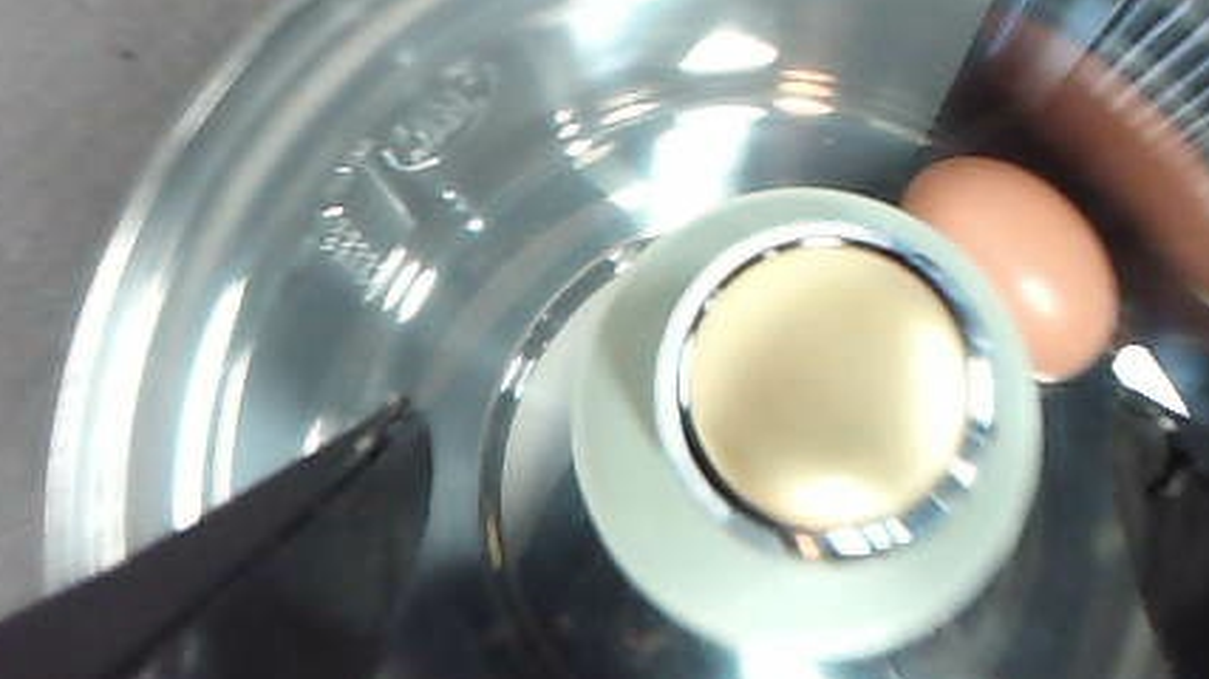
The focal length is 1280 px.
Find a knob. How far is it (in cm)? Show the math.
Pixel: (822, 414)
Opposite edges: (725, 285), (931, 491)
Apparent size = √((931 - 725)² + (491 - 285)²) = 291 px
Physical size ≈ 3.9 cm
Distance = focal length × physical size / apparent size = 1280 × 3.9 / 291 = 17.2 cm
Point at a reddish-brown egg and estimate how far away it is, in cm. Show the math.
Pixel: (1020, 256)
Opposite edges: (954, 158), (1102, 351)
Apparent size = √((1102 - 954)² + (351 - 158)²) = 243 px
Physical size ≈ 5.7 cm
Distance = focal length × physical size / apparent size = 1280 × 5.7 / 243 = 30.0 cm
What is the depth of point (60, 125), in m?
0.37
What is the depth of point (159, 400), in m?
0.22
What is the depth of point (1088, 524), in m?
0.31
